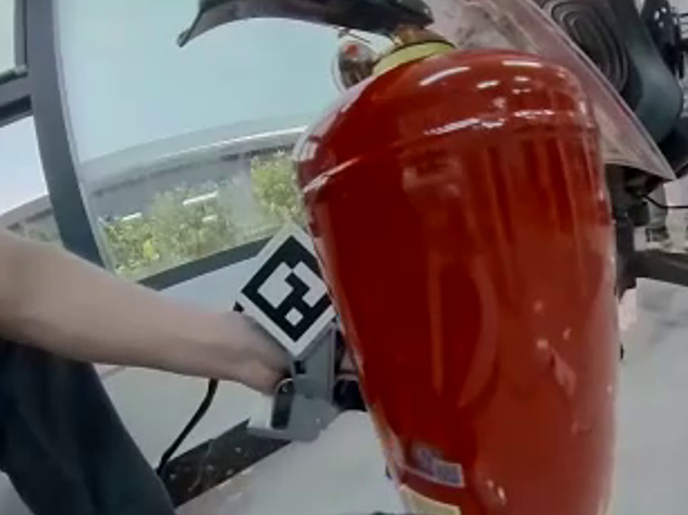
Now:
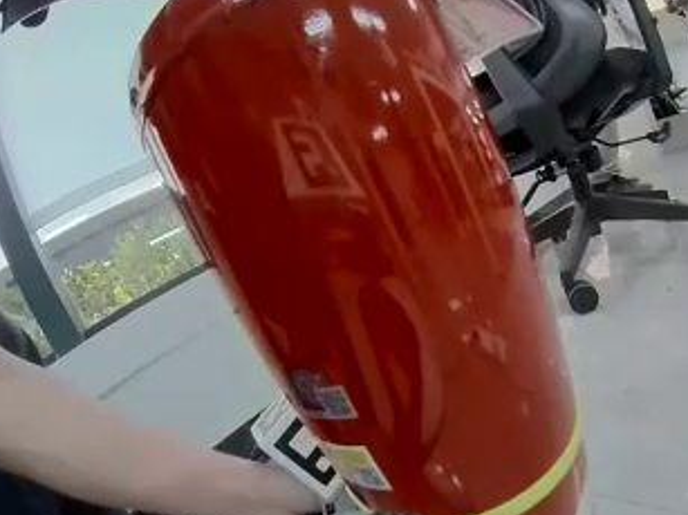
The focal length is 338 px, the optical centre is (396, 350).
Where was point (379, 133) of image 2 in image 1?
moved
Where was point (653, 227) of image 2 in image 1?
[686, 292]
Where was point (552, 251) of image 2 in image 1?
hidden
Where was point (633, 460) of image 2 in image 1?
out of view
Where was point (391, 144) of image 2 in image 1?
moved
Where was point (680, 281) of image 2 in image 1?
out of view
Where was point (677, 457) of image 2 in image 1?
out of view
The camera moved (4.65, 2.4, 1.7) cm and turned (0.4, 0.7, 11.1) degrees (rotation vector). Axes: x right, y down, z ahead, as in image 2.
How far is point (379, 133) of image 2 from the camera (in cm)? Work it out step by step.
Match in image 1: it moved, so can't triangulate
Estimated depth ≈ 7.8 cm
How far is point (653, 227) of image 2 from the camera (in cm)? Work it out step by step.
Match in image 1: (686, 292)
Lens distortion: too large to triangulate
Estimated depth ≈ 84.4 cm
